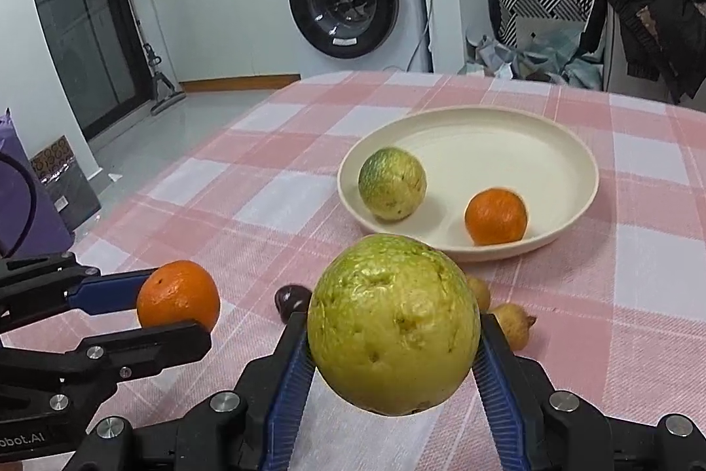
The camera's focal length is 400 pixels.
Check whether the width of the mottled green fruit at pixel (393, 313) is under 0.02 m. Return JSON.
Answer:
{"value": false}
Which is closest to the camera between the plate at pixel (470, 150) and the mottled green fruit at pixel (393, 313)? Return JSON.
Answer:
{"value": "mottled green fruit"}
